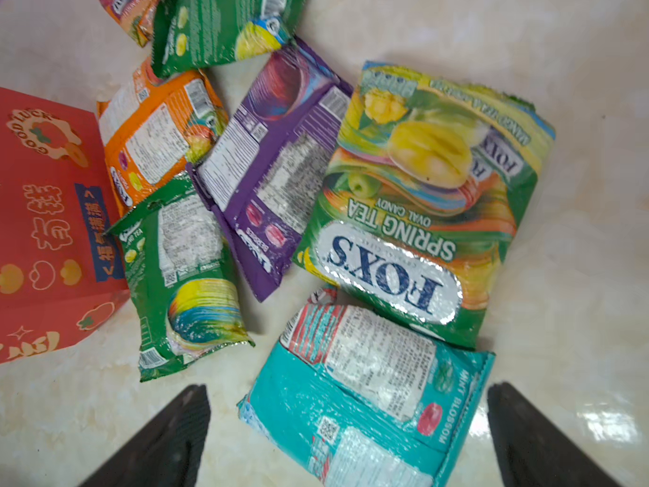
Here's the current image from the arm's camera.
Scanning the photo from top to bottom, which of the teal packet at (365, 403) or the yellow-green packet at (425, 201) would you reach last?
the teal packet
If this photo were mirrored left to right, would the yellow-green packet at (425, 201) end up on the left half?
yes
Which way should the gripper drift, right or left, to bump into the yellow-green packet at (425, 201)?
right
